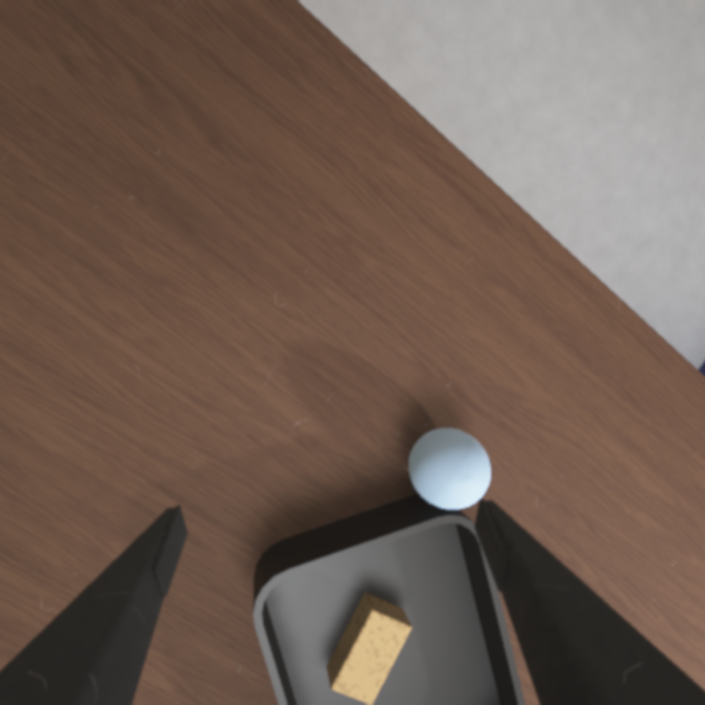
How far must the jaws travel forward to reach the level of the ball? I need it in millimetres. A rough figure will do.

125 millimetres

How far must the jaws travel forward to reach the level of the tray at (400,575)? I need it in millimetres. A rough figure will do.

126 millimetres

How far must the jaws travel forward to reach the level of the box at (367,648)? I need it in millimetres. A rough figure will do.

85 millimetres

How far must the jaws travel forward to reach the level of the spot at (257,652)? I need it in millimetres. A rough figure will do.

90 millimetres

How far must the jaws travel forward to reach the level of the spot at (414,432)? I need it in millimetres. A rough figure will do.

177 millimetres

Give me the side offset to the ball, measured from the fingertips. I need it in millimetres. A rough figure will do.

83 millimetres right

